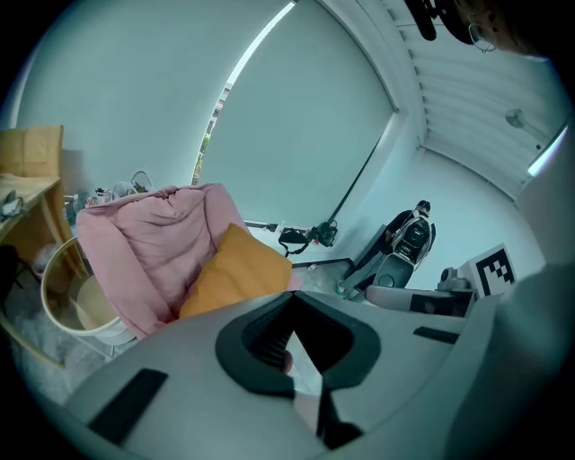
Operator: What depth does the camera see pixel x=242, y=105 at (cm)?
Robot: 66.4 centimeters
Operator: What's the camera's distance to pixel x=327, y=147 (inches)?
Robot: 46.2 inches
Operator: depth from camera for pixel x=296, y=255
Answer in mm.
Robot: 1533 millimeters
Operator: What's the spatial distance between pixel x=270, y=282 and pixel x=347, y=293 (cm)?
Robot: 159.5 centimeters
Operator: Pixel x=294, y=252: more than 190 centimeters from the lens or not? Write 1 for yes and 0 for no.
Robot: 0
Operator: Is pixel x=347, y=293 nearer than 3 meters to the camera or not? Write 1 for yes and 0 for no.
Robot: 1
